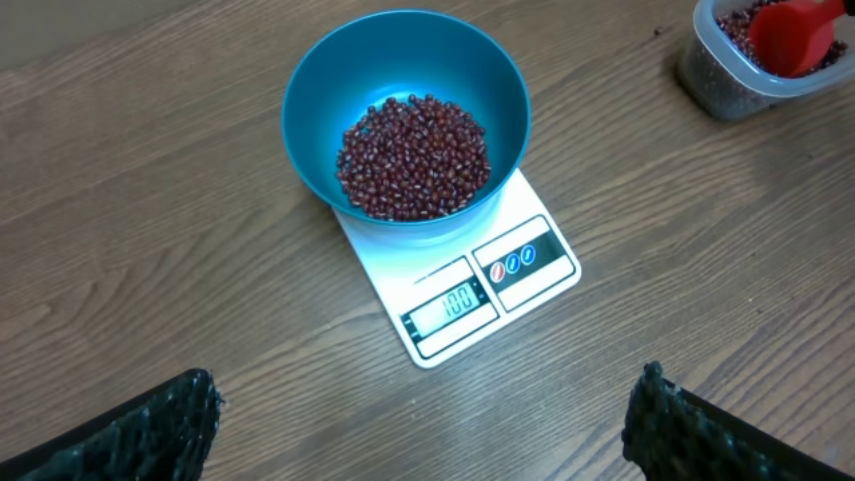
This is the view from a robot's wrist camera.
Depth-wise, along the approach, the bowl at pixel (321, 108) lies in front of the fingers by 11 in.
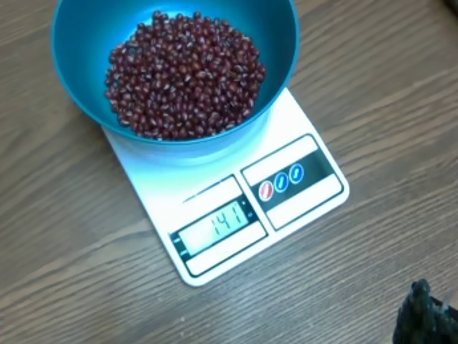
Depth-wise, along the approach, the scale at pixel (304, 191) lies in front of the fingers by 9 in.
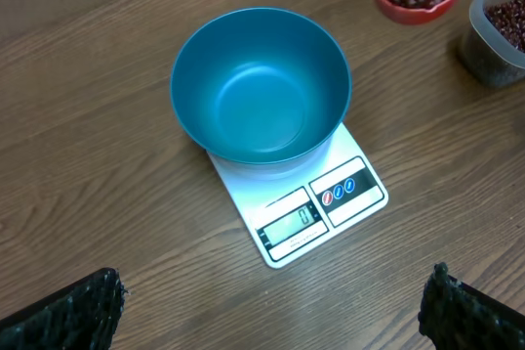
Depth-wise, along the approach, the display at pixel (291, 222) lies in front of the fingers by 8 in.
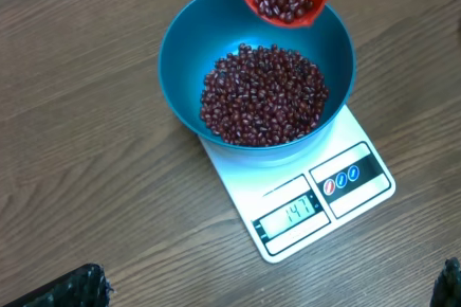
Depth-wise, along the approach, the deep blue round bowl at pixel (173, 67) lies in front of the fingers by 10 in.
